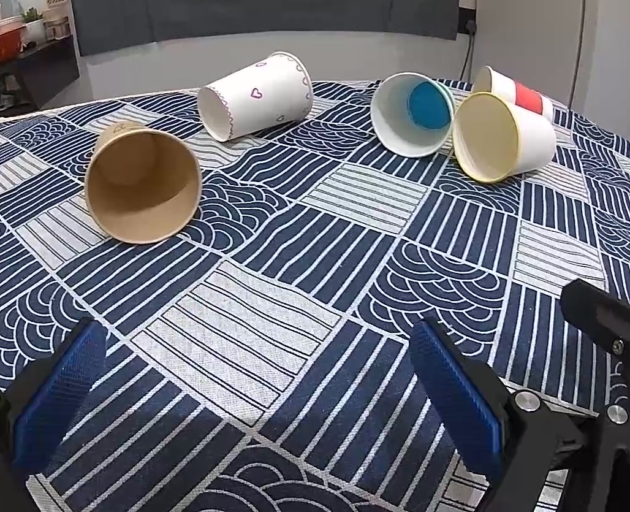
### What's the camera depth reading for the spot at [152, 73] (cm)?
90.7 cm.

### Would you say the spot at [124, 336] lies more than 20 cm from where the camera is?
No.

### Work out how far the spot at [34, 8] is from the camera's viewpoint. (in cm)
66.0 cm.

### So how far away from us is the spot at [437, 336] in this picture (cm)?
10.5 cm.

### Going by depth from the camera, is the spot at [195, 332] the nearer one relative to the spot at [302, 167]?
Yes.

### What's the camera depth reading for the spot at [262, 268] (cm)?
20.4 cm.

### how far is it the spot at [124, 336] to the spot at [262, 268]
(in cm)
8.2 cm.

